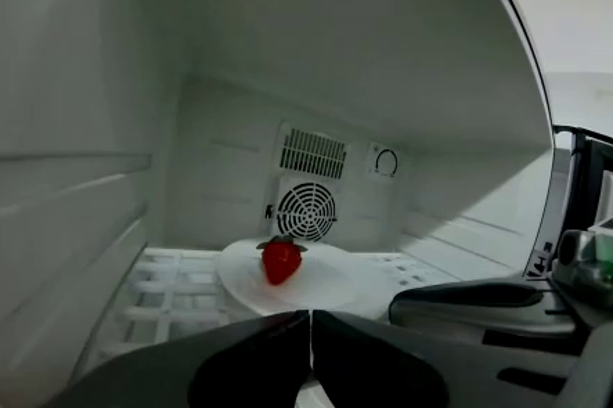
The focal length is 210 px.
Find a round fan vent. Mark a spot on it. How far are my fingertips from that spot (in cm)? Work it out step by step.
Where the fingertips would meet: at (324, 307), depth ≈ 11.0 cm
Round fan vent: at (306, 210), depth ≈ 24.3 cm
Ahead = object depth - fingertip depth = 24.3 - 11.0 = 13.3 cm
Right of the fingertips ≈ -1.2 cm
Down from the fingertips ≈ -5.4 cm
Total distance = sqrt(ahead^2 + right^2 + down^2) = sqrt(13.3^2 + (-1.2)^2 + (-5.4)^2) = 14.4 cm
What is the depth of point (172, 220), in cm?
19.1
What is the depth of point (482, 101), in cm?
12.8
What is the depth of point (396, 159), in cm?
30.4
